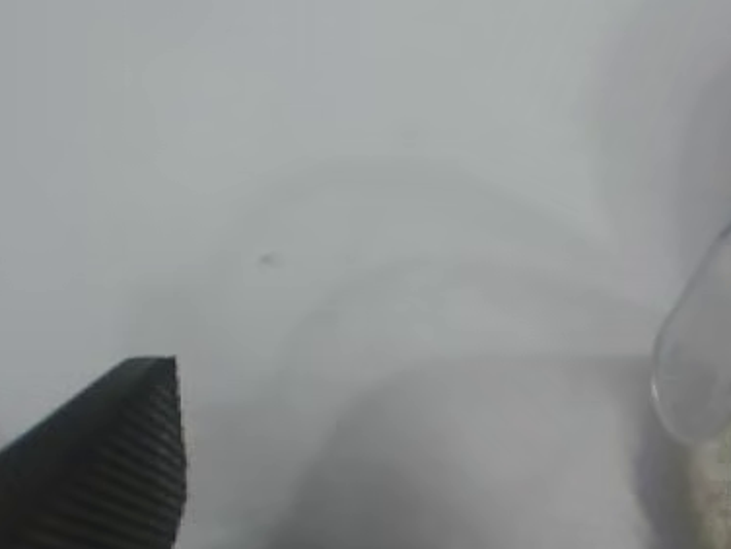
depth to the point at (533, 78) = 23.9 centimetres
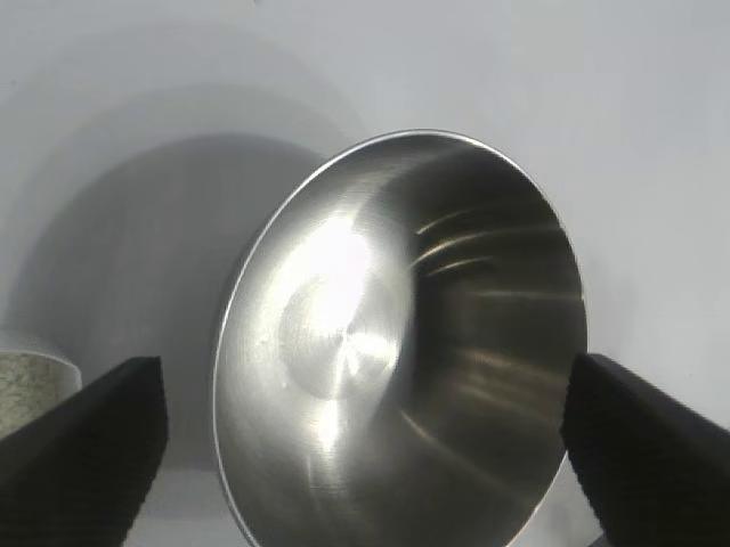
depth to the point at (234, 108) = 32.2 centimetres
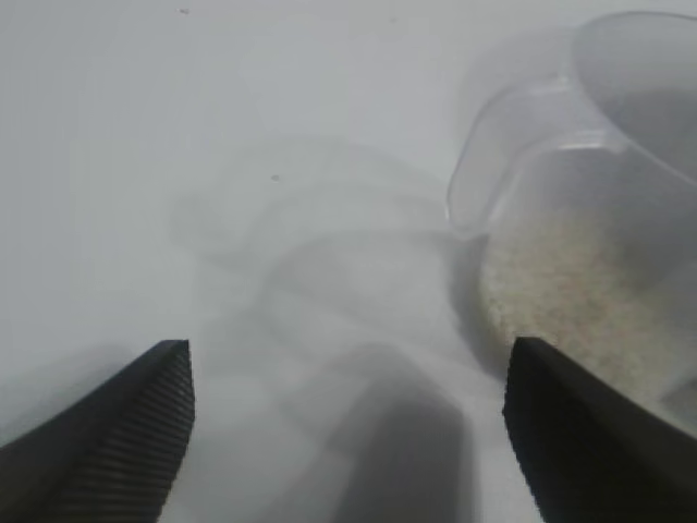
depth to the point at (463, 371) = 15.6 centimetres
